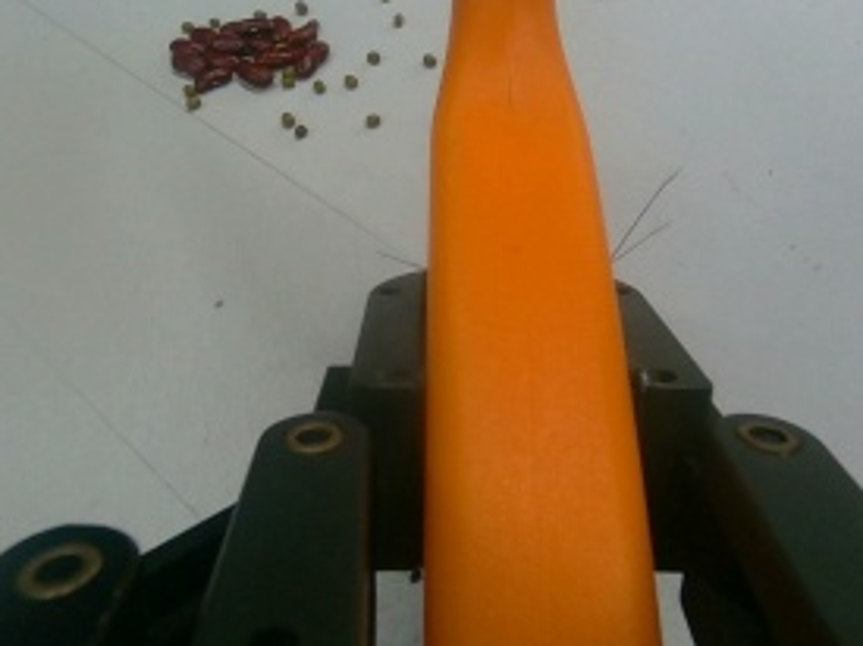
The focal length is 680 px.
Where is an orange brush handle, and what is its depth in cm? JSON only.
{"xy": [538, 550], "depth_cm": 6.7}
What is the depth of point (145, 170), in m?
0.236
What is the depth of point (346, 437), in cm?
7.2
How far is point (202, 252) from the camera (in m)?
0.216
